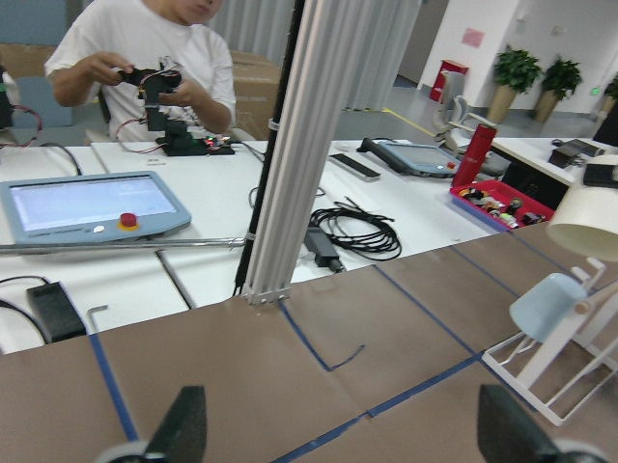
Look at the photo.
Input: Could you estimate how far the surface at (329, 352) is from the camera, in cm? Use a full sentence.
Output: The camera sees the surface at (329, 352) at a depth of 61.6 cm.
Input: closest to cam between the surface at (498, 316) and the surface at (157, 338)? Use a full sentence.
Output: Between the surface at (498, 316) and the surface at (157, 338), the one more in the foreground is the surface at (157, 338).
Input: At what distance from the camera does the surface at (70, 56) appear, in cm? Use a full sentence.
Output: Along the camera's viewing axis, the surface at (70, 56) is 136.1 cm out.
Input: depth of the surface at (278, 131)
In cm, please. Use a full sentence.
Output: The depth of the surface at (278, 131) is 52.2 cm.
Input: Let me know the depth of the surface at (33, 314). In cm, please. Use a full sentence.
Output: The distance between the camera and the surface at (33, 314) comes out to 60.4 cm.
